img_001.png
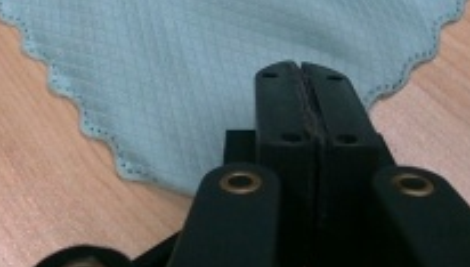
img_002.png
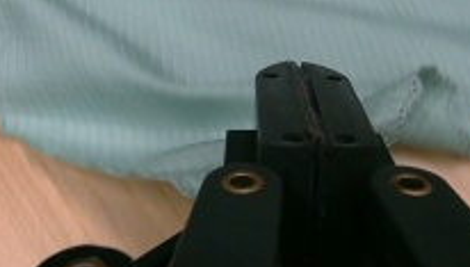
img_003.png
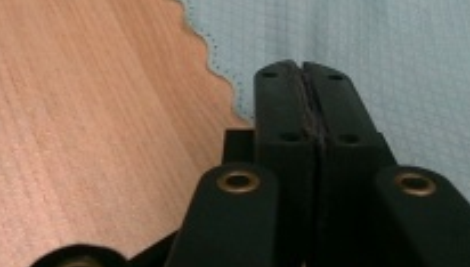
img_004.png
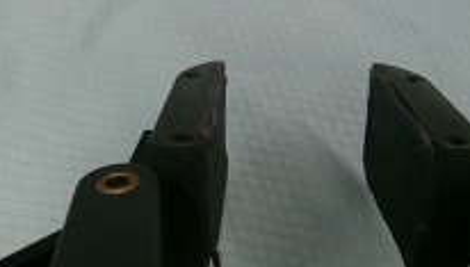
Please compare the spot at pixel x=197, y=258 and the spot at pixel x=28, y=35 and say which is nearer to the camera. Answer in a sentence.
Comparing how far the spot at pixel x=197, y=258 and the spot at pixel x=28, y=35 are from the camera, the nearer is the spot at pixel x=197, y=258.
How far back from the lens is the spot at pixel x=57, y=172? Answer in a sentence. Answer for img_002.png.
The camera sees the spot at pixel x=57, y=172 at a depth of 140 mm.
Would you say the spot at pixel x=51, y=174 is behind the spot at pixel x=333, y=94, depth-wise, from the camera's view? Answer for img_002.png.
Yes
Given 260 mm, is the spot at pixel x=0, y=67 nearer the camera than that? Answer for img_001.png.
Yes
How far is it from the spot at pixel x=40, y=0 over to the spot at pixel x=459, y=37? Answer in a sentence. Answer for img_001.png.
As the crow flies, the spot at pixel x=40, y=0 to the spot at pixel x=459, y=37 is 110 mm.
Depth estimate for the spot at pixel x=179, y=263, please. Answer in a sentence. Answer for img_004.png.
From the lens, the spot at pixel x=179, y=263 is about 79 mm away.
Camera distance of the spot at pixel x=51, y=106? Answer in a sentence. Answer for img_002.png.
From the lens, the spot at pixel x=51, y=106 is about 147 mm away.
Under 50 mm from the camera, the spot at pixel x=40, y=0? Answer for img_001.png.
No
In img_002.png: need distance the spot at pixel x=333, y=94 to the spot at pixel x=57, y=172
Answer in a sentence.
The vector from the spot at pixel x=333, y=94 to the spot at pixel x=57, y=172 has a length of 84 mm.
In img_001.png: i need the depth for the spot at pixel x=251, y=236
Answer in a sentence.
The z-distance from the camera to the spot at pixel x=251, y=236 is 63 mm.
